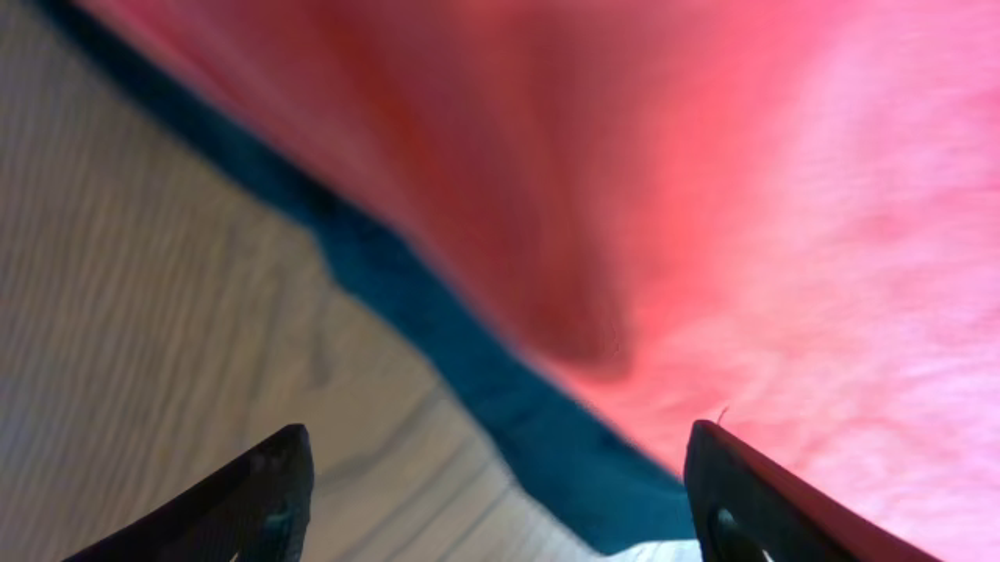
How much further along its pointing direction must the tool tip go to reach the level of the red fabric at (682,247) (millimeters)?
33 mm in the pointing direction.
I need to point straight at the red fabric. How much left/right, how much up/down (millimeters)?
41 mm right and 31 mm up, roughly.
